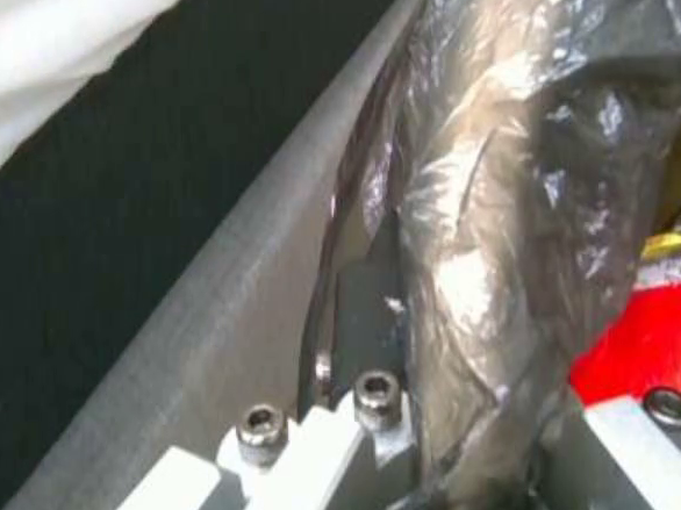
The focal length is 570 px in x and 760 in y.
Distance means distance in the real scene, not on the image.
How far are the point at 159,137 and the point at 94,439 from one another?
0.133 meters

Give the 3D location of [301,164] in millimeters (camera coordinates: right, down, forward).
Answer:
(-29, -51, 428)

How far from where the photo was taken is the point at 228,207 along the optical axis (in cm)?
38.9

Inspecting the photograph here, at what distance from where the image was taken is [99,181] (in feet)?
0.932

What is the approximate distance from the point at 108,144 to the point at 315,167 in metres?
0.179

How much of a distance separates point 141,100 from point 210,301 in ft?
0.371

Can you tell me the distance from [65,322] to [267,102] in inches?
6.74

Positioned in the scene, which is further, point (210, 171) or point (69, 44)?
point (210, 171)

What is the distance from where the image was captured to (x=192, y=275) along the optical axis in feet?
1.215

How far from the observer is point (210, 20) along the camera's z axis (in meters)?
0.319

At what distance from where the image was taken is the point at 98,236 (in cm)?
29.4

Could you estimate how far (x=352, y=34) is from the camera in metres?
0.465

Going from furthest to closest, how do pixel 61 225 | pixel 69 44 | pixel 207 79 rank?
pixel 207 79 > pixel 61 225 > pixel 69 44

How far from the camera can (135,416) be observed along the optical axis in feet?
1.082

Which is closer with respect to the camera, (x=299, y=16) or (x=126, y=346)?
(x=126, y=346)

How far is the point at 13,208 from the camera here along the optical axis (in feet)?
0.813

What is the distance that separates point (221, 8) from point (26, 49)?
0.192 metres

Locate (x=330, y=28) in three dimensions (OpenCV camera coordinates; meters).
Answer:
(-0.007, -0.130, 0.433)

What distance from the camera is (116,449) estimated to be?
1.052 ft

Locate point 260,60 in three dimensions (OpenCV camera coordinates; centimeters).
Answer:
(-5.2, -9.5, 37.0)

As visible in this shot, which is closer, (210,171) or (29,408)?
(29,408)

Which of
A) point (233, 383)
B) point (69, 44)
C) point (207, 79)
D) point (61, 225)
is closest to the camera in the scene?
point (69, 44)

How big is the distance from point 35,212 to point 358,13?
0.947 feet
